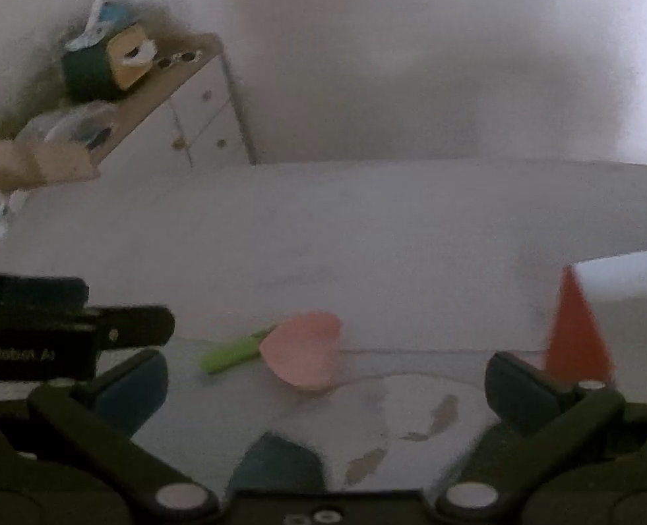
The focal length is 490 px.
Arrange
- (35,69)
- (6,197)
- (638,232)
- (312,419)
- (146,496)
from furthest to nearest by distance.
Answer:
(35,69) → (6,197) → (638,232) → (312,419) → (146,496)

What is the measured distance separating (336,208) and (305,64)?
77.5cm

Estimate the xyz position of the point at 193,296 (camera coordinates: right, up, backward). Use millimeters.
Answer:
(-133, -36, -491)

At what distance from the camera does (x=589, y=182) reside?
1.670 ft

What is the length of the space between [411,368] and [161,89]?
878mm

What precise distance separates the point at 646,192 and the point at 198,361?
1.690 feet

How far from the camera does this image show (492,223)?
490 mm

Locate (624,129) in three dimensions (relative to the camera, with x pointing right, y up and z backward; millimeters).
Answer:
(806, 349, -1100)

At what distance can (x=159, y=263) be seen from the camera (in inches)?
21.48

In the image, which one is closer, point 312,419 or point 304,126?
point 312,419

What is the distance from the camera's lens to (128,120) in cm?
88.8

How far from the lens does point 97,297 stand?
51.9 cm

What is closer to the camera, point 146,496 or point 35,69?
point 146,496

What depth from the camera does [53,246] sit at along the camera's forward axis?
0.62 m

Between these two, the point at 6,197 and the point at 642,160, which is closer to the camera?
the point at 6,197

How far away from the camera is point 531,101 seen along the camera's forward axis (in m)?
1.12

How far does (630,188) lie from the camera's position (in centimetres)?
48.6

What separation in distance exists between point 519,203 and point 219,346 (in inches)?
13.64

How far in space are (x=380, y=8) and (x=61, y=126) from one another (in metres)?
0.76

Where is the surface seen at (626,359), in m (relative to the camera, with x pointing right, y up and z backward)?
(0.235, -0.078, -0.325)

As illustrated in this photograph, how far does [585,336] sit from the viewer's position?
0.838ft

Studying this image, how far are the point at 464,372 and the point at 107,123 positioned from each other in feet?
2.57

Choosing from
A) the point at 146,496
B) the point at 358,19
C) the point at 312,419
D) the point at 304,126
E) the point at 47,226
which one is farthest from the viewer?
the point at 304,126
